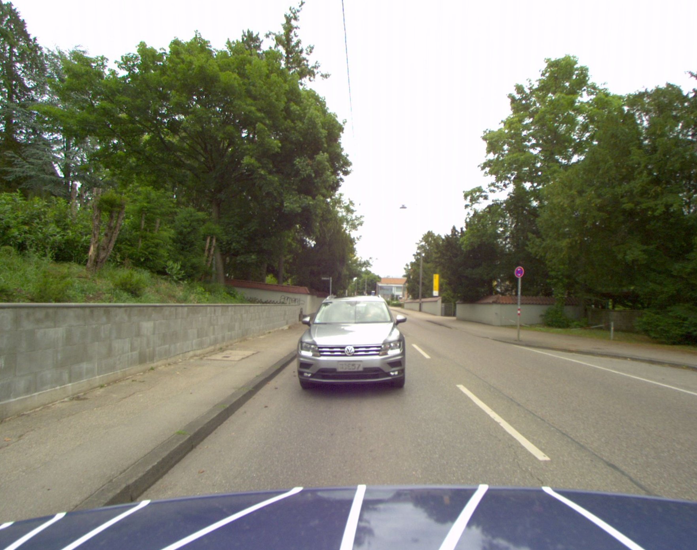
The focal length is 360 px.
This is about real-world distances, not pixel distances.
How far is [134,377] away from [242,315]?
5.58 metres

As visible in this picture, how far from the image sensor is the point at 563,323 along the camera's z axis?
2107 centimetres

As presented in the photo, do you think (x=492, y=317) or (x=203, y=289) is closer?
(x=203, y=289)

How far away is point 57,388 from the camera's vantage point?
184 inches

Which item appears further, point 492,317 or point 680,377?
point 492,317

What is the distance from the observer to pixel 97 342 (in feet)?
17.7

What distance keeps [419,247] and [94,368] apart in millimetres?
60536

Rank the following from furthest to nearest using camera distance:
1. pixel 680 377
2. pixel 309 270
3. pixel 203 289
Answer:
pixel 309 270
pixel 203 289
pixel 680 377

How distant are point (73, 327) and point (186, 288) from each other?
8.05m

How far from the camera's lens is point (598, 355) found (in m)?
10.7

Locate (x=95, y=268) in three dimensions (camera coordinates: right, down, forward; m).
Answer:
(-6.19, -0.11, 9.16)

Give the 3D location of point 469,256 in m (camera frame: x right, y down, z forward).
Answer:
(8.49, -1.24, 24.93)

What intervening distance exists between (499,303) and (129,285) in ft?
67.6

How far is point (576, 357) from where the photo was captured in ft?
36.0

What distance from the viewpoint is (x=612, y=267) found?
14650mm

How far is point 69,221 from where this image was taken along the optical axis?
10182mm

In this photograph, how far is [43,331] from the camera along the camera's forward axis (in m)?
4.50

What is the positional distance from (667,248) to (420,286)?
44.7m

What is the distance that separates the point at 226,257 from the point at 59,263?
1013cm

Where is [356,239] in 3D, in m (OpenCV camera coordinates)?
(1.01, -3.70, 39.17)

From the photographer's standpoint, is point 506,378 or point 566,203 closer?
point 506,378

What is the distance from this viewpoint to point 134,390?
229 inches

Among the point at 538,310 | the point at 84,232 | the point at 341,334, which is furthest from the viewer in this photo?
the point at 538,310
